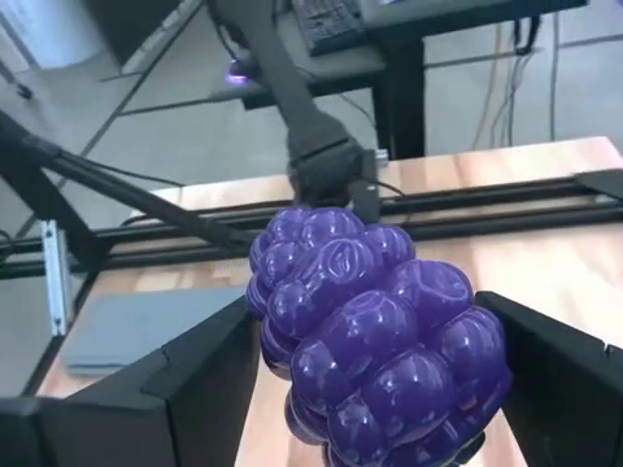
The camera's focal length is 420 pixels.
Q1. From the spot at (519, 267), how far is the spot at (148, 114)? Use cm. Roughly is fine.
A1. 306 cm

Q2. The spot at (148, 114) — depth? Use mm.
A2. 3052 mm

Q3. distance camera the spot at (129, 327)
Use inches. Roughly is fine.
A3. 21 in

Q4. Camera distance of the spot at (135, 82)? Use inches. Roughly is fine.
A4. 137 in

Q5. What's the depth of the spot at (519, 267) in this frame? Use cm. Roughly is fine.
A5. 49 cm

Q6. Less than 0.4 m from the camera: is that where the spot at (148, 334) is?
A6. No

